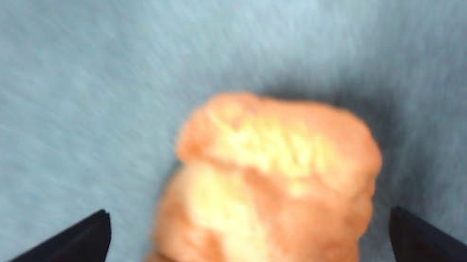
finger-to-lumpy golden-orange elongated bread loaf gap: 2 cm
